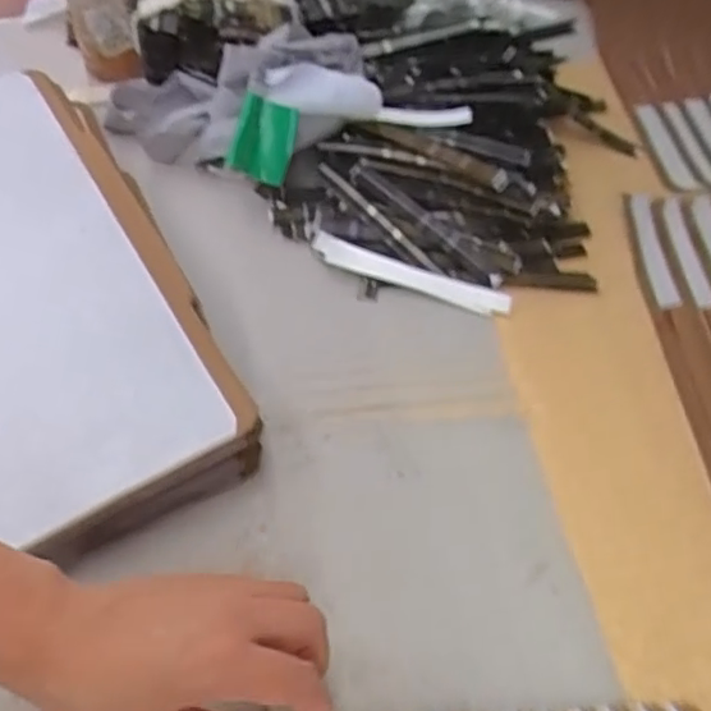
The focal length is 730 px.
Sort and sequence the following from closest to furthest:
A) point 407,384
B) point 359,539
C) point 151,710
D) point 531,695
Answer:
point 151,710 → point 531,695 → point 359,539 → point 407,384

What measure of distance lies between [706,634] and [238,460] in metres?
0.285

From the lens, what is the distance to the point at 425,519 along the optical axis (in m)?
0.456

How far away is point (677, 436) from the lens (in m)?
0.481

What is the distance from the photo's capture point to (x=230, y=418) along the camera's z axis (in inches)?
17.46

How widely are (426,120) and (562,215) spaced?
13.3 cm

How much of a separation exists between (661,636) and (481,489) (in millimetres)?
128

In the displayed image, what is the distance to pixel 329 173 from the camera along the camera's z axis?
1.929 ft

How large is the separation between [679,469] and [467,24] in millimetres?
413

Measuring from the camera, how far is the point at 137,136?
2.085 ft

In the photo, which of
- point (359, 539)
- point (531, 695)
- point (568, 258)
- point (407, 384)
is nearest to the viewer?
point (531, 695)

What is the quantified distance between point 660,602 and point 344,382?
0.775ft

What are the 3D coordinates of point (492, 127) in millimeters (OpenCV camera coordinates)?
(109, -181, 582)

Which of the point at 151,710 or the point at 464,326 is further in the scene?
the point at 464,326

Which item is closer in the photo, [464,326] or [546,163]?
[464,326]

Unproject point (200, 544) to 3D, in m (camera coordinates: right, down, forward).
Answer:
(-0.093, 0.113, 0.441)

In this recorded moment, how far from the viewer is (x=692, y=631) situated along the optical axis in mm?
410

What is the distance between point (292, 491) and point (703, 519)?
0.832ft

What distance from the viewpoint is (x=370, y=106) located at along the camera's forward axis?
58.1 cm

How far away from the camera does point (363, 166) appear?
1.897 ft

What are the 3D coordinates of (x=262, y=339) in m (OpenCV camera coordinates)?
(-0.068, -0.012, 0.537)

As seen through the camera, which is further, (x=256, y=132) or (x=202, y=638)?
(x=256, y=132)

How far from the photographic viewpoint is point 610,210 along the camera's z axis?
1.980ft
